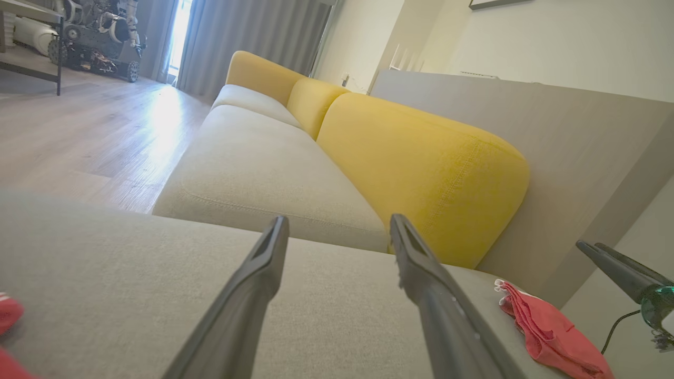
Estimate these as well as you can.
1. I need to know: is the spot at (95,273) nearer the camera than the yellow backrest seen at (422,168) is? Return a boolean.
true
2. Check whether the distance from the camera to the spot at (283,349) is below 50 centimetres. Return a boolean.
true
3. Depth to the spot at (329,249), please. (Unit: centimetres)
From the viewpoint of this photo, the spot at (329,249) is 44.3 centimetres away.
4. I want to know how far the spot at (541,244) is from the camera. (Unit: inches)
In this image, the depth of the spot at (541,244) is roughly 27.6 inches.
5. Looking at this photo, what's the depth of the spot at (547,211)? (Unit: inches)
From where the picture was taken, the spot at (547,211) is about 27.7 inches away.
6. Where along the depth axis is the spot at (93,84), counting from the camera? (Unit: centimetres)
The distance between the lens and the spot at (93,84) is 195.0 centimetres.
